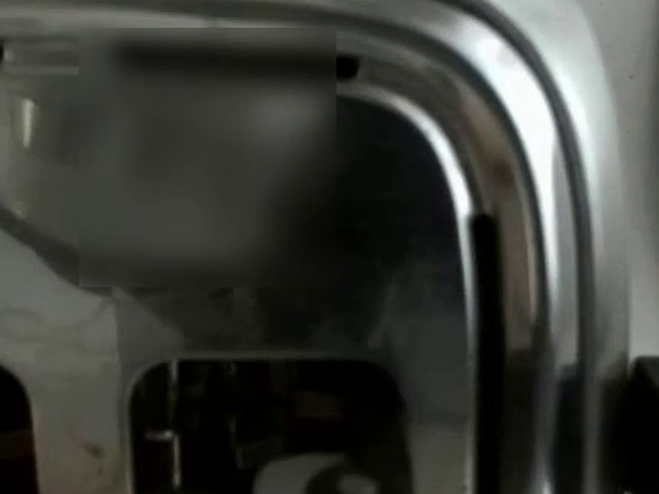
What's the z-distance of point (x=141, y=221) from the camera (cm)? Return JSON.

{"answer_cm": 14.5}

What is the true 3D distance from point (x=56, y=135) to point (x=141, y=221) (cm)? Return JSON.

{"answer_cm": 1.5}

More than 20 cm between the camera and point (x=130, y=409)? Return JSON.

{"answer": false}

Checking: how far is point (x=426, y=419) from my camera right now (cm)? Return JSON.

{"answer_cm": 15.0}

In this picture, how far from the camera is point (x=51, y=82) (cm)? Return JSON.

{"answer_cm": 14.0}

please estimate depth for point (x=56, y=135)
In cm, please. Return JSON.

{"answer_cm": 14.2}

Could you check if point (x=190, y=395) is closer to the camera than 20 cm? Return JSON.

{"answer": true}

